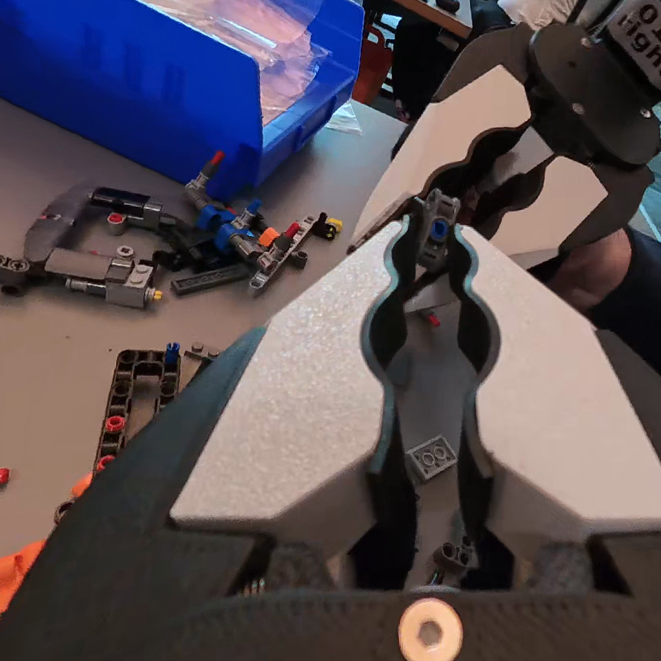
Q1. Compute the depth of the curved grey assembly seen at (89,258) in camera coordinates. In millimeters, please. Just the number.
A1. 263

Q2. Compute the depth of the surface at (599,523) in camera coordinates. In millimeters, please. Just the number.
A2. 60

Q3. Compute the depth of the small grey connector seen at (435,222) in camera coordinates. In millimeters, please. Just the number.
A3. 133

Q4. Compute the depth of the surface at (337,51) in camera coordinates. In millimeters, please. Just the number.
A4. 433

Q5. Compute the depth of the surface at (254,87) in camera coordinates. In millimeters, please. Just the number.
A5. 273

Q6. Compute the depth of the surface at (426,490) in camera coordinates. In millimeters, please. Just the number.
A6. 247

